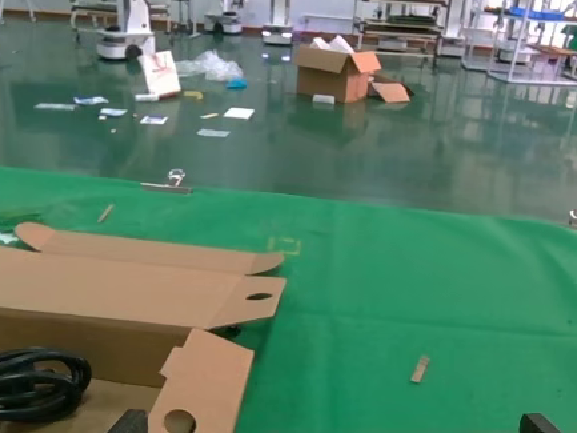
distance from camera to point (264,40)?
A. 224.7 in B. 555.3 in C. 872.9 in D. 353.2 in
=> A
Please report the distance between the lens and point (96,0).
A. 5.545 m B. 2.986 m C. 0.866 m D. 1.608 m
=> A
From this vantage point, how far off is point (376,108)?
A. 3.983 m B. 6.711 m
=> A
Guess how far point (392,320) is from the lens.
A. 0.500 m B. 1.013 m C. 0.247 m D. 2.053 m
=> A
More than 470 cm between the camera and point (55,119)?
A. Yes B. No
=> B
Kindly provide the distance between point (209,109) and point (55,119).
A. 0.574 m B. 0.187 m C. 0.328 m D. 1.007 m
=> D
